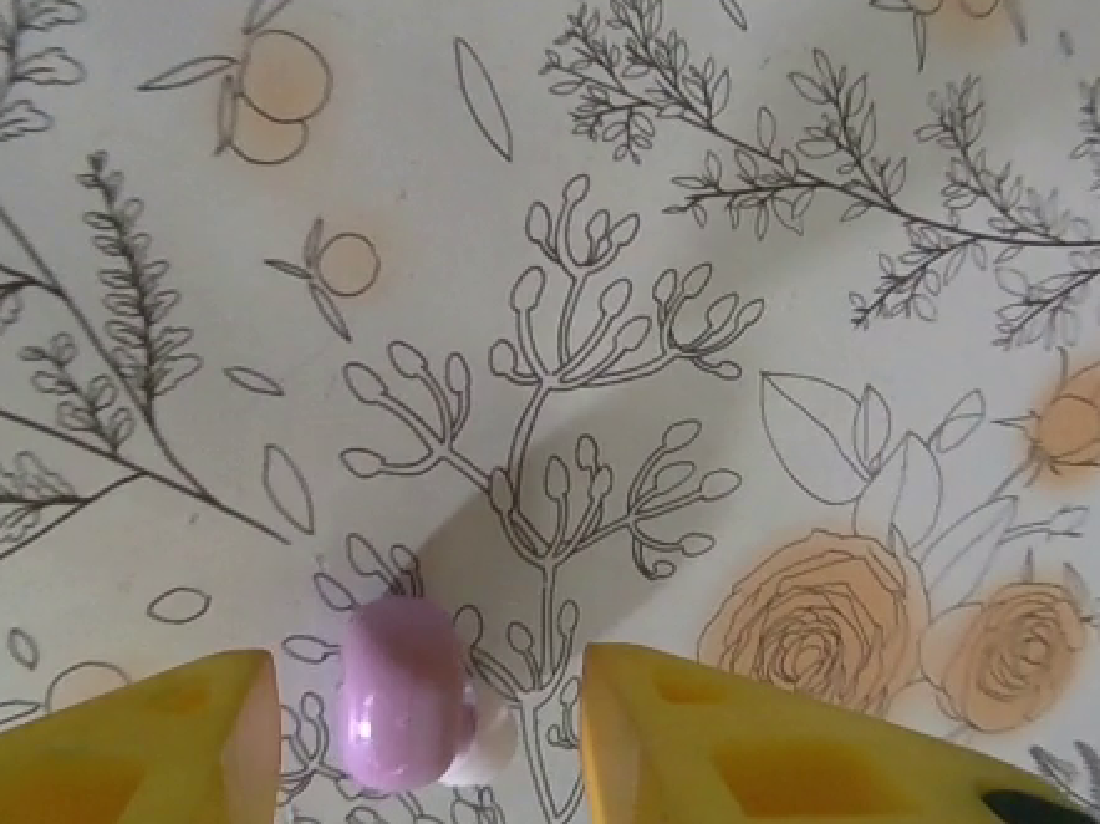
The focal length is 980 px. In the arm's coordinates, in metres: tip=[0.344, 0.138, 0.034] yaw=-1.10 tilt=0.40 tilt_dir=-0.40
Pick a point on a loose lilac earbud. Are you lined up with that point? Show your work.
Loose lilac earbud: at (399, 695)
Going straight down, the gripper lands at: (385, 620)
Error right in the picture ≈ 0.000 m
Error up in the picture ≈ -0.007 m
Picture right, in the arm's axes = (cos(yaw), sin(yaw)) = (cos(-1.10), sin(-1.10)) = (0.454, -0.891)
Picture up, in the arm's axes = (-sin(yaw), cos(yaw)) = (0.891, 0.454)
Move = error right * picture right + error up * picture up = 0.000 * (0.454, -0.891) + (-0.007) * (0.891, 0.454) = (-0.006, -0.003) m
Target = tip + move = (0.344, 0.138) + (-0.006, -0.003) = (0.338, 0.135) m
Length of the move = sqrt((-0.006)^2 + (-0.003)^2) = 0.007 m
Lined up (within 0.02 m)? 0.007 < 0.02, so yes
